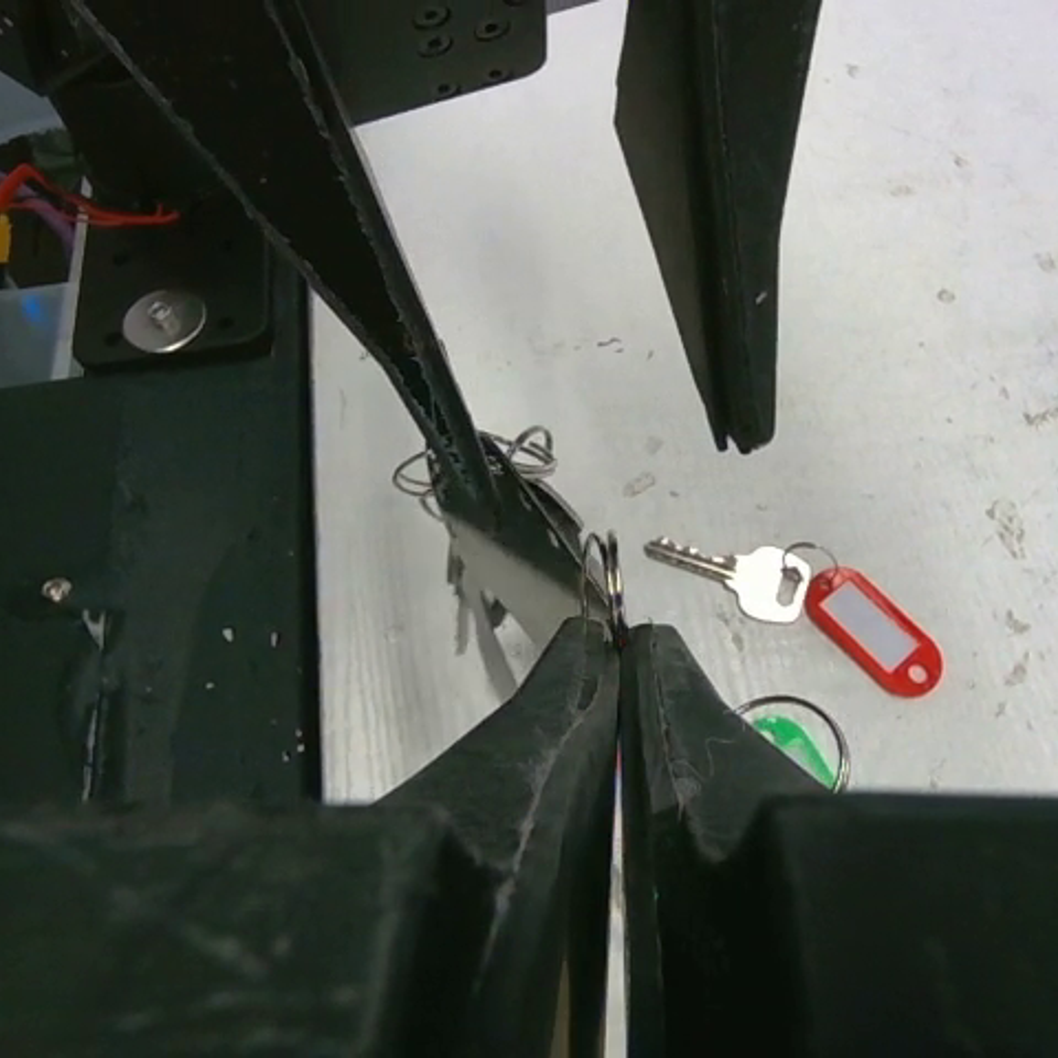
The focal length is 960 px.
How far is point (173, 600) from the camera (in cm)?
30.2
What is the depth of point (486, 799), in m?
0.08
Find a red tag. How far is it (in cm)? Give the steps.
Pixel: (854, 611)
Edges: (815, 577), (932, 687)
Apparent size = √((932 - 815)² + (687 - 577)²) = 161 px
Real size ≈ 4.9 cm
Depth = focal length × real size / apparent size = 960 × 4.9 / 161 = 29.2 cm
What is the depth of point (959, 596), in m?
0.30
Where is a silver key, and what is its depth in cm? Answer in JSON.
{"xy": [763, 574], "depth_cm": 30.9}
